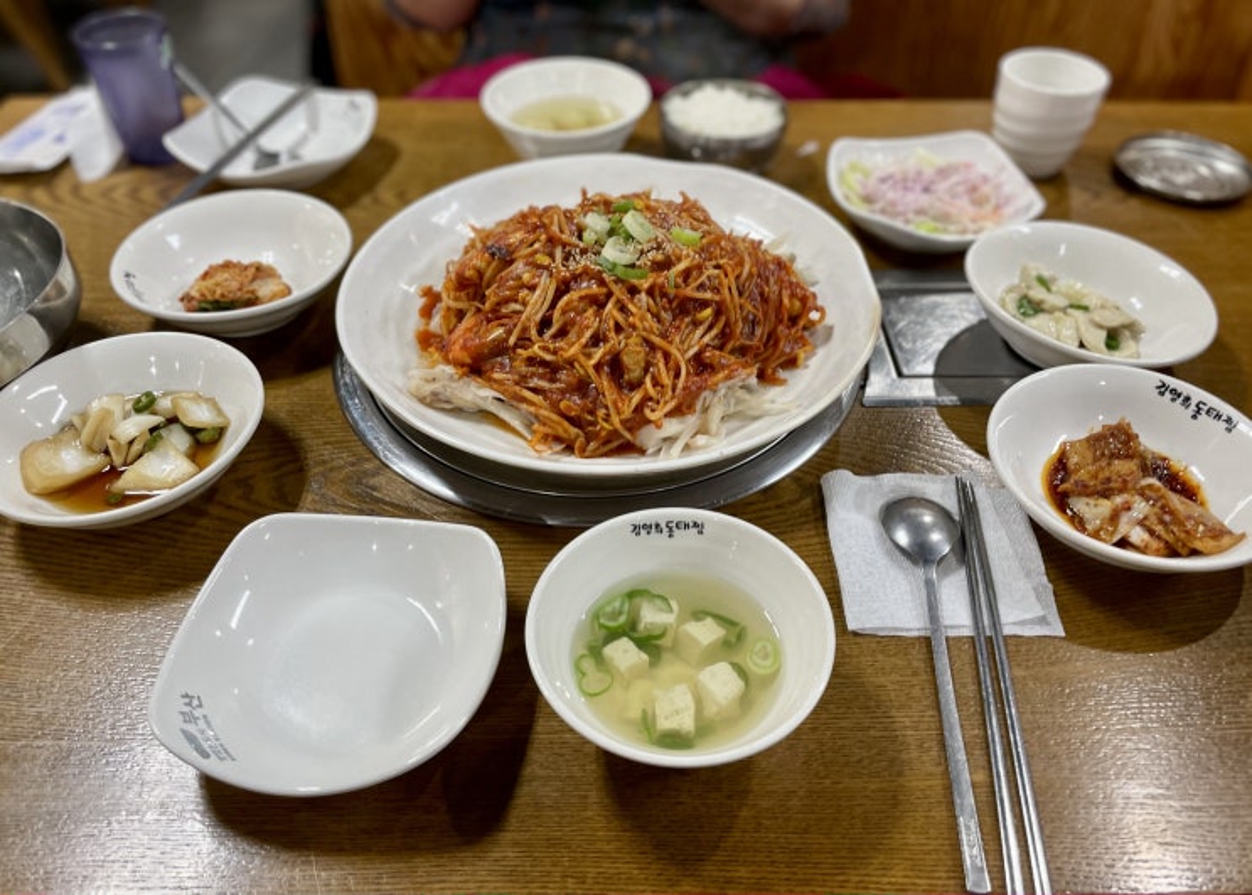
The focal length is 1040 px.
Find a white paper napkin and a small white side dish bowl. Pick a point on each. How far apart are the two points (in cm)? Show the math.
White paper napkin: pixel (900, 578), depth ≈ 47.5 cm
Small white side dish bowl: pixel (331, 651), depth ≈ 44.0 cm
Offset across the image ≈ 25.1 cm
Depth offset = 47.5 − 44.0 = 3.5 cm
Distance = √(offset across the image² + depth offset²) = √(25.1² + 3.5²) = 25.3 cm
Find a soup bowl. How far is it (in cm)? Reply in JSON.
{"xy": [691, 582], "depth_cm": 45.0}
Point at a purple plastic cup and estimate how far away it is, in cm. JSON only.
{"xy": [133, 78], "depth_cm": 75.5}
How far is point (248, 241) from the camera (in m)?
0.682
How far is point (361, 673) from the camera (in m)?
0.433
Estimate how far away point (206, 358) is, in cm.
55.4
